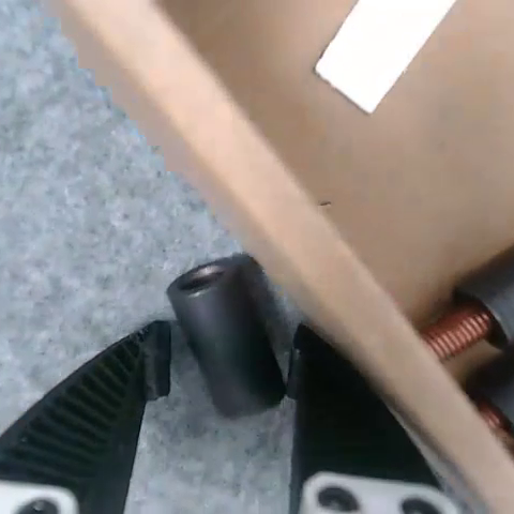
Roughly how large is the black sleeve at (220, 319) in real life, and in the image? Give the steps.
Physical size ~ 3.7 cm
Edges: (206, 263), (245, 415)
Size in the image = sqrt((245 - 206)**2 + (415 - 263)**2) = 157 px
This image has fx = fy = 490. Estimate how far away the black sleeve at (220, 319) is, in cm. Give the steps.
Depth = focal length * physical size / size in the image = 490 * 3.7 / 157 = 11.5 cm
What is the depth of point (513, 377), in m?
0.13
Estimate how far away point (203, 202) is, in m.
0.11
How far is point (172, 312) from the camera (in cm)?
12.2
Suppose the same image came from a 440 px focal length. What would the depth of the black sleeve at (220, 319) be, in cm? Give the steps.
Depth = focal length * physical size / size in the image = 440 * 3.7 / 157 = 10.4 cm
